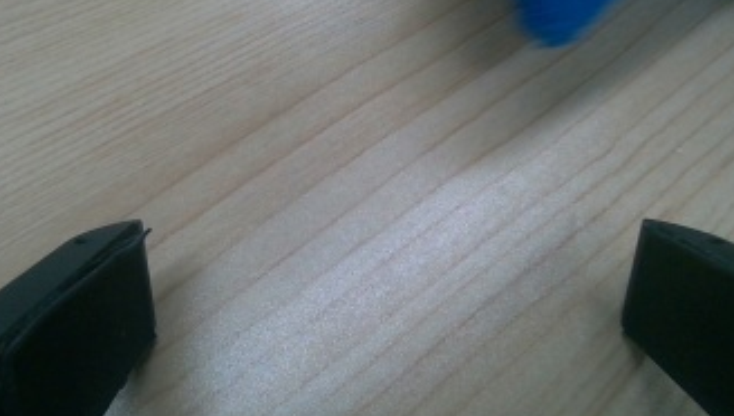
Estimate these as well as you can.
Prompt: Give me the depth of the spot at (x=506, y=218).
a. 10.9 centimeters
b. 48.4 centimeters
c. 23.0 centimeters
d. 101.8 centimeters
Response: a.

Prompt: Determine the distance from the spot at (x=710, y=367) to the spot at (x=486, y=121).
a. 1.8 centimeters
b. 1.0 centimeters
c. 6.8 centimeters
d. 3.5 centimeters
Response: c.

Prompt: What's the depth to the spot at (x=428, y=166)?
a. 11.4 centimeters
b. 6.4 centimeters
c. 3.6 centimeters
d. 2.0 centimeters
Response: a.

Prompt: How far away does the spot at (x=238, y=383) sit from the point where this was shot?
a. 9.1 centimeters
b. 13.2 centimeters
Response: a.

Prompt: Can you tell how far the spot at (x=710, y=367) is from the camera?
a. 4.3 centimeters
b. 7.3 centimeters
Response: b.

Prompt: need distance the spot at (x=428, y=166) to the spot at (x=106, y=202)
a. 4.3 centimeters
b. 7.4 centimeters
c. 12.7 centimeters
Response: b.

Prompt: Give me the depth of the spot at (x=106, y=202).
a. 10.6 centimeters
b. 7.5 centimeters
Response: a.

